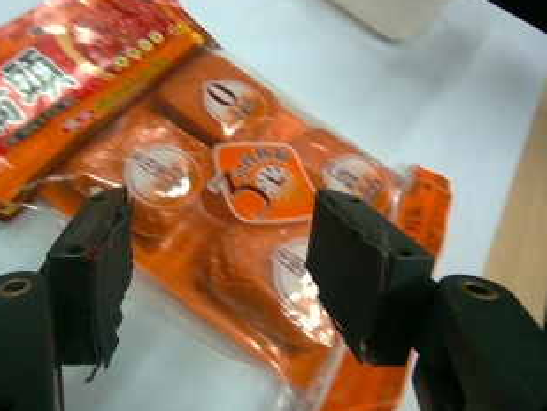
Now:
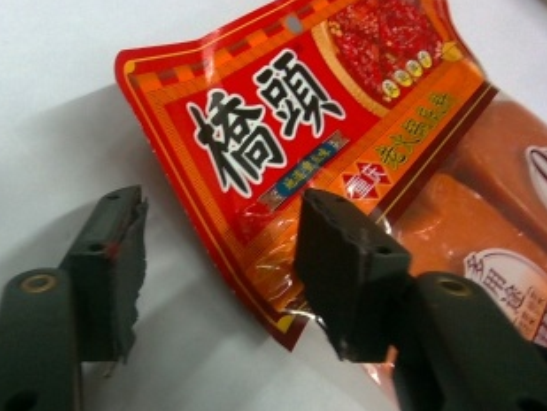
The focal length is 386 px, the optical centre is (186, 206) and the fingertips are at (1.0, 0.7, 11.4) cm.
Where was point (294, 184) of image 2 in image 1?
[29, 132]
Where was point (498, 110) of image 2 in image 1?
[195, 62]
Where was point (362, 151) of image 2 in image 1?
[88, 104]
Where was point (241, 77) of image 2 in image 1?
out of view
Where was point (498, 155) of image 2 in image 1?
[183, 90]
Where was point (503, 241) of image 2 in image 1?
[166, 140]
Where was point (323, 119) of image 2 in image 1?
[58, 89]
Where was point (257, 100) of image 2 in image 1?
[2, 83]
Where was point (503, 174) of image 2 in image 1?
[183, 101]
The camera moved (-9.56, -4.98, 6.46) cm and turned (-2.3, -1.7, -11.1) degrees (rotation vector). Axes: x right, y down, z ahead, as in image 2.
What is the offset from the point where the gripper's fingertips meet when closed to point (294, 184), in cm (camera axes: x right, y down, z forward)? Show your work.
Same point in image 1: (29, 132)
Lens distortion: small
With the camera's turn undone = (29, 132) rotated by (2.3, 1.7, 11.1) degrees = (59, 89)
Disparity in x = 59 − 294 = -235 px
Pixels from centre = 59 − 186 = -127 px
Depth = (focal length × move right − pixels from centre × move ahead) ÷ disparity = (386 × (-9.56) − (-127) × 6.46) ÷ (-235) = (-3690.16 − (-820.42)) ÷ (-235) = -2869.74 ÷ (-235) = 12.2 cm
Right of the camera = (x − centre x) × depth ÷ focal length = (294 − 186) × 12.2 ÷ 386 = 3.4 cm
Down from the camera = (y − centre y) × depth ÷ focal length = (184 − 206) × 12.2 ÷ 386 = -0.7 cm
From the fingertips = (right, down, depth) − fingertips = (3.4, -0.7, 12.2) − (1.0, 0.7, 11.4) = (2.4, -1.4, 0.8) cm
Would closing now pinch that exact spot? maybe
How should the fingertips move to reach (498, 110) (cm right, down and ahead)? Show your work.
Same point in image 1: (195, 62)
Lens distortion: small
With the camera's turn undone = (195, 62) rotated by (2.3, 1.7, 11.1) degrees = (236, 49)
Disparity in x = 236 − 498 = -262 px
Pixels from centre = 236 − 186 = 50 px
Depth = (focal length × move right − pixels from centre × move ahead) ÷ disparity = (386 × (-9.56) − 50 × 6.46) ÷ (-262) = (-3690.16 − 323) ÷ (-262) = -4013.16 ÷ (-262) = 15.3 cm
Right of the camera = (x − centre x) × depth ÷ focal length = (498 − 186) × 15.3 ÷ 386 = 12.4 cm
Down from the camera = (y − centre y) × depth ÷ focal length = (110 − 206) × 15.3 ÷ 386 = -3.8 cm
From the fingertips = (right, down, depth) − fingertips = (12.4, -3.8, 15.3) − (1.0, 0.7, 11.4) = (11.4, -4.5, 3.9) cm
Would closing now pinch that exact spot? no
